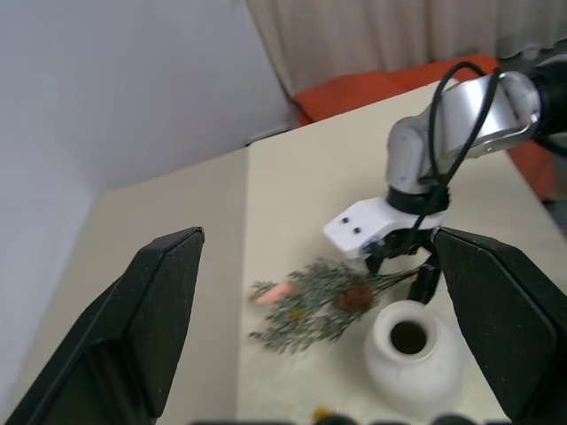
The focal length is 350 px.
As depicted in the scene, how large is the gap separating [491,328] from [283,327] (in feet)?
1.22

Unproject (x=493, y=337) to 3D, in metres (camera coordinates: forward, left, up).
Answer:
(0.076, -0.046, -0.027)

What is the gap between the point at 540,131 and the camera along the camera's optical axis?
27.0 centimetres

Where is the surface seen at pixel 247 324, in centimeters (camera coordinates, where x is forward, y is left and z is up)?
(46.0, 4.8, -14.3)

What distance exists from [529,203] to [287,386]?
14.31 inches

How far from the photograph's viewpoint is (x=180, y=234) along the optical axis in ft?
0.31

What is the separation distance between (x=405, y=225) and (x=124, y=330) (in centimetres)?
30.1

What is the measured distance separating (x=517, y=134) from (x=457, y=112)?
4.7 centimetres

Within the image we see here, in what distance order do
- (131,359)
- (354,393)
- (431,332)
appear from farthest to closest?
(354,393), (431,332), (131,359)

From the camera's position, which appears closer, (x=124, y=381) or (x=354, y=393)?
(x=124, y=381)

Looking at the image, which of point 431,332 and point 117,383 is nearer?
point 117,383

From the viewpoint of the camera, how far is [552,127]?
0.27 metres

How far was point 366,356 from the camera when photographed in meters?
0.29

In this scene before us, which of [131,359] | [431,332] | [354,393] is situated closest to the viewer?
[131,359]

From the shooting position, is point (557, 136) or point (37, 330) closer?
point (557, 136)

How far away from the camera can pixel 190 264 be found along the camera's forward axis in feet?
0.30

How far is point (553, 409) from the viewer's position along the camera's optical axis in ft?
0.21

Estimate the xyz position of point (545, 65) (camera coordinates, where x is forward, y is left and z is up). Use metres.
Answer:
(0.271, -0.207, 0.120)

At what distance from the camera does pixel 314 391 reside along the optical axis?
37.8 centimetres

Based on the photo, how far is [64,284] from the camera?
66.0cm

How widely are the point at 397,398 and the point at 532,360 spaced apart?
9.69 inches

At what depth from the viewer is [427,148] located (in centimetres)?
29.4
